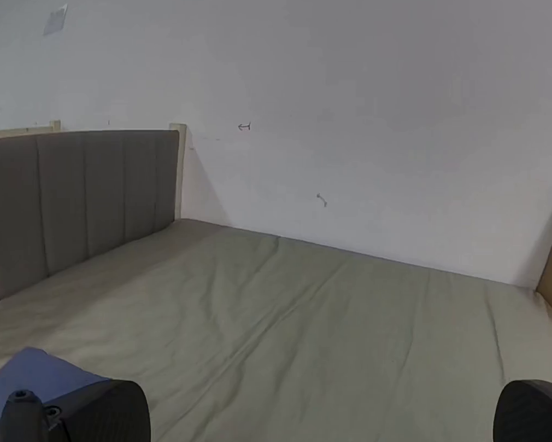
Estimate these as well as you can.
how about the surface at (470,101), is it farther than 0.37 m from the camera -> Yes.
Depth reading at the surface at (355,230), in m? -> 1.108 m from the camera.
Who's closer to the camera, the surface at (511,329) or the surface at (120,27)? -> The surface at (511,329) sits closer.
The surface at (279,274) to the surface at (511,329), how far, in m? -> Around 0.672 m, point to point.
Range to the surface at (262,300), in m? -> Approximately 0.714 m.
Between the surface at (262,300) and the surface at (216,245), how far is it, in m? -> The distance is about 0.363 m.
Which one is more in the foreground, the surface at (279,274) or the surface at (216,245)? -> The surface at (279,274) is in front.
